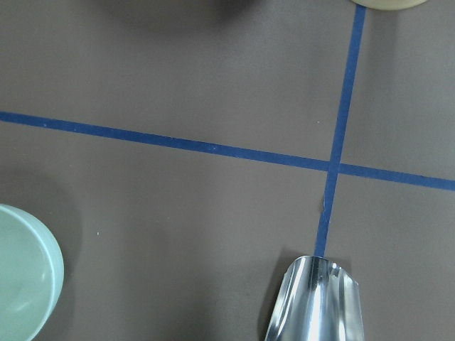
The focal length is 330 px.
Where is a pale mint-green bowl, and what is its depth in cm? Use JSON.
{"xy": [30, 253], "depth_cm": 32.1}
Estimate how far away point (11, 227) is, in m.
0.320
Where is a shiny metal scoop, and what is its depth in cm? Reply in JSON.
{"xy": [316, 308], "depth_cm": 30.5}
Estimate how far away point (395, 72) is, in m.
0.319
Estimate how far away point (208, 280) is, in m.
0.327
